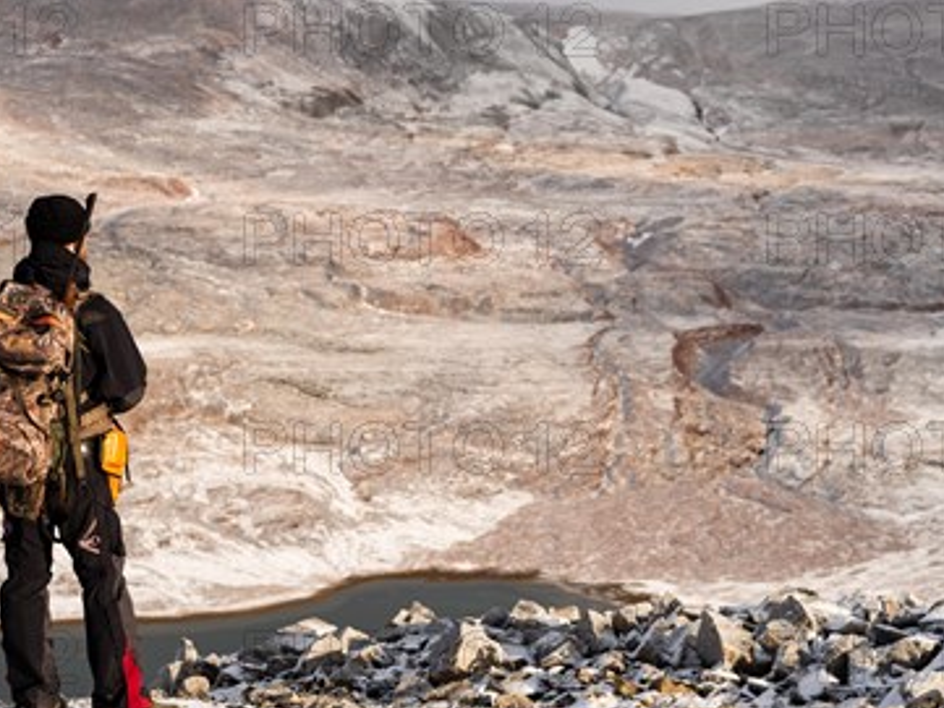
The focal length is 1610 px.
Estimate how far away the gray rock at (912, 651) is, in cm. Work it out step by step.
Edge pixels: (886, 651), (937, 651)
Real size ≈ 28.5 cm
Size in pixels = 937 - 886 = 51 px
Distance from the camera = focal length · real size / size in pixels = 1610 · 28.5 / 51 = 899.7 cm
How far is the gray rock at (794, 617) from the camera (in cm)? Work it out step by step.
Edge pixels: (762, 623), (819, 623)
Real size ≈ 35.3 cm
Size in pixels = 819 - 762 = 57 px
Distance from the camera = focal length · real size / size in pixels = 1610 · 35.3 / 57 = 997.1 cm
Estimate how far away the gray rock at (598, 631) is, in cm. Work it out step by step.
Edge pixels: (594, 609), (594, 653)
Real size ≈ 27.9 cm
Size in pixels = 653 - 609 = 44 px
Distance from the camera = focal length · real size / size in pixels = 1610 · 27.9 / 44 = 1020.9 cm
